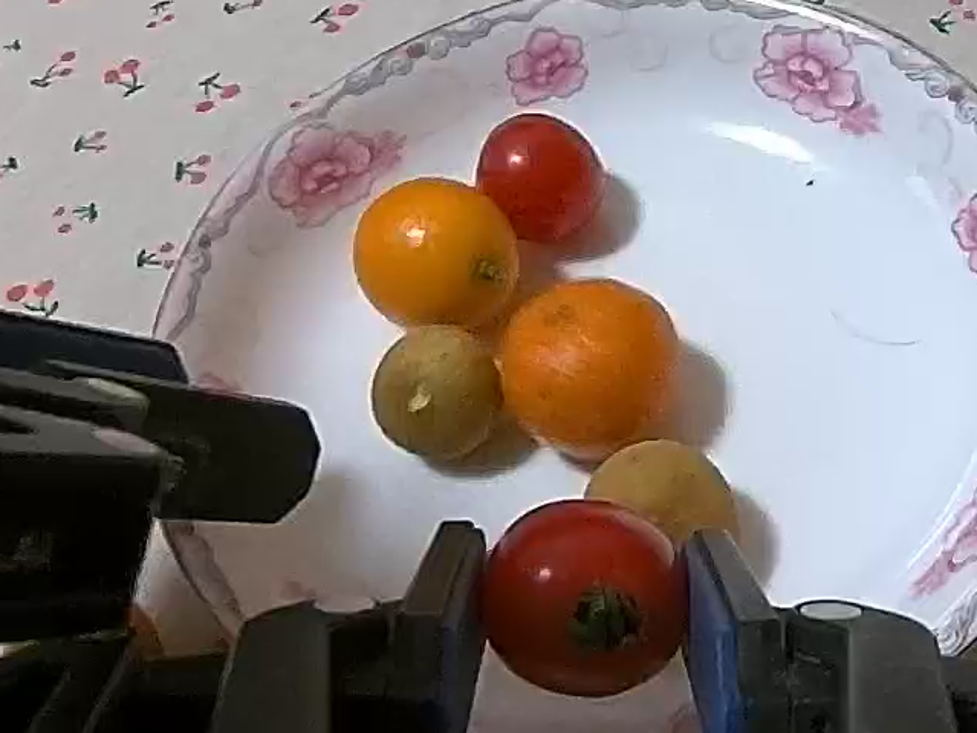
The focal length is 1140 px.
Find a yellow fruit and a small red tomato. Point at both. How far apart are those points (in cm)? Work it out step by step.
Yellow fruit: at (671, 485), depth ~ 19.1 cm
Small red tomato: at (586, 582), depth ~ 13.1 cm
Gap across the image ~ 1.5 cm
Depth gap = 19.1 - 13.1 = 6.0 cm
Total distance = sqrt(gap across the image**2 + depth gap**2) = sqrt(1.5**2 + 6.0**2) = 6.2 cm
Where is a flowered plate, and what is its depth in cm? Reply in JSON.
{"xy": [867, 265], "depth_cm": 23.9}
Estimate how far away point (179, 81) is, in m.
0.33
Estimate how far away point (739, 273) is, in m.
0.25
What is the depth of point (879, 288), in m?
0.23
